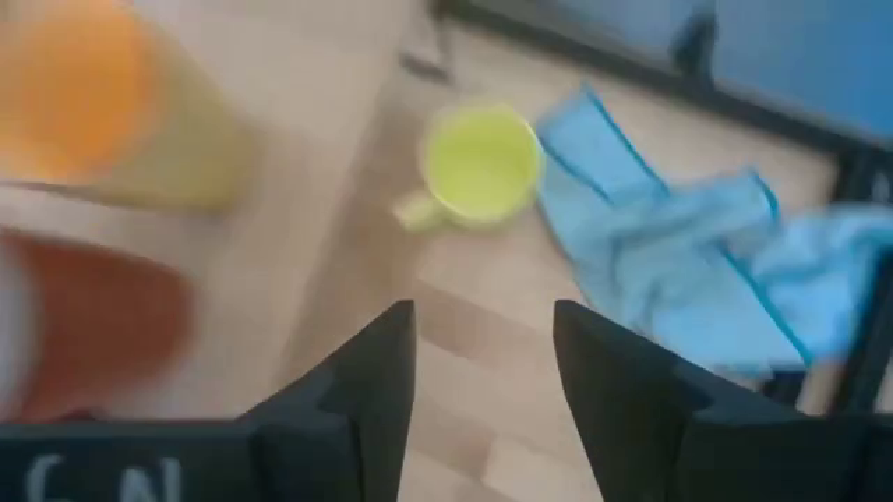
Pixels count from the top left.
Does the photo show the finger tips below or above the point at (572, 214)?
Below

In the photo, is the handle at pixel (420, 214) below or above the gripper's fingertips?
Above

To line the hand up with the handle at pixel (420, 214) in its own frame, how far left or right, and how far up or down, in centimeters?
Left 3.4 cm / down 6.2 cm

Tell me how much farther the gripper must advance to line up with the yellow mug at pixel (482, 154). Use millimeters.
Approximately 257 mm

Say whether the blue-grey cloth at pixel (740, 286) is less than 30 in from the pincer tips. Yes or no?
Yes

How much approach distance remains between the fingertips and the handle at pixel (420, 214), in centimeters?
Approximately 31.4 cm

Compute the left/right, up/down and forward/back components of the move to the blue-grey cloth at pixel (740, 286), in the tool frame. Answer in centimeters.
Right 22.6 cm / down 9.8 cm / forward 22.9 cm

